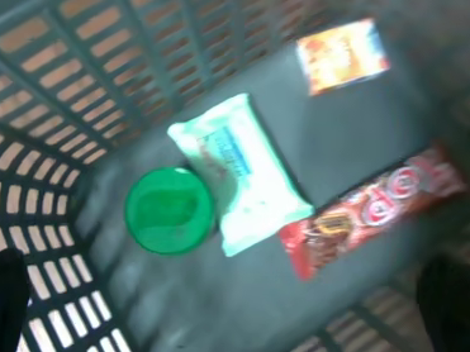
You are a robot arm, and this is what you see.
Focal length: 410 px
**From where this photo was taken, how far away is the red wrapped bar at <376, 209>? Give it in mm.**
366 millimetres

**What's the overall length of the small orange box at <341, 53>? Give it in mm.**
81 millimetres

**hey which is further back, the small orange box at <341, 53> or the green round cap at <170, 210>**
the small orange box

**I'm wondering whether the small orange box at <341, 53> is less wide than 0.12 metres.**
yes

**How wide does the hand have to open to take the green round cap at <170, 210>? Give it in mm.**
65 millimetres

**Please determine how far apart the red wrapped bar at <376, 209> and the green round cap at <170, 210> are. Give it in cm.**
18.7 centimetres

